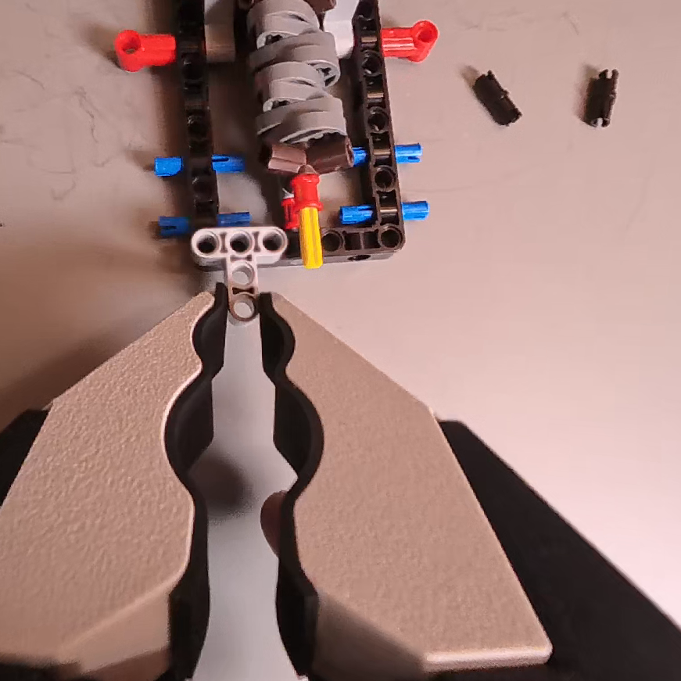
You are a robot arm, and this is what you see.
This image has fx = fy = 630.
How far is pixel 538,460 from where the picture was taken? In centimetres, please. ~17.9 centimetres.
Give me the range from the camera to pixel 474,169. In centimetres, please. ~18.8 centimetres.
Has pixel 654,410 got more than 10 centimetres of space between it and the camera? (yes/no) Yes.
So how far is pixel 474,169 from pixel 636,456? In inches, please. ~3.6 inches.
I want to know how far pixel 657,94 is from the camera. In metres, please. ~0.205 metres.
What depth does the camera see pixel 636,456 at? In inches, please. ~7.3 inches.
